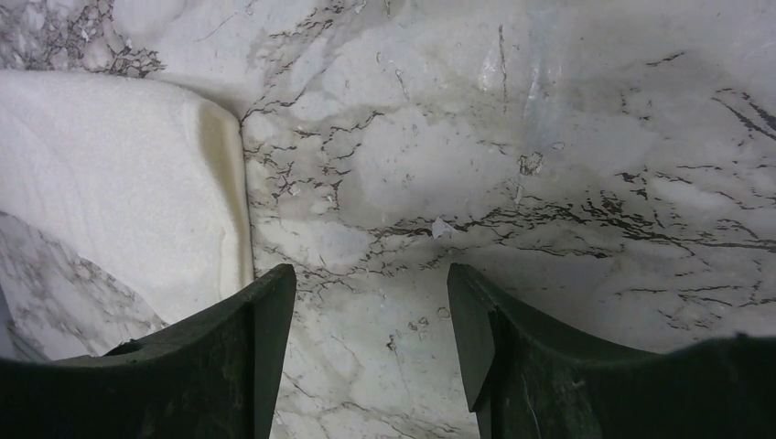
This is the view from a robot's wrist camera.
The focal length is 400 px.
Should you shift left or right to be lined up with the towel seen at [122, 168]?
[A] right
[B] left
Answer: B
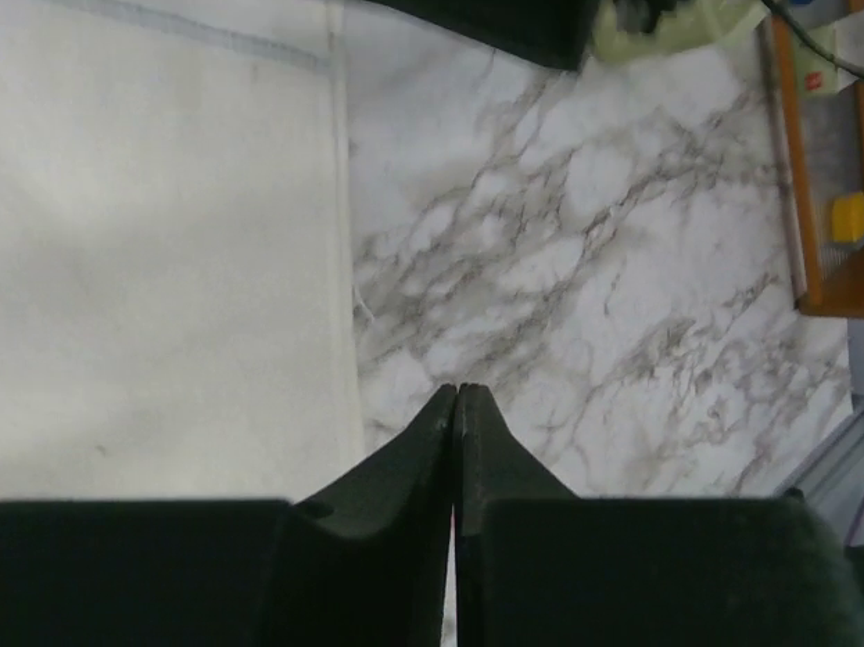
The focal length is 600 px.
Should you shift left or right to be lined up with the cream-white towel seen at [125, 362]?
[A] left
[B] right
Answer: A
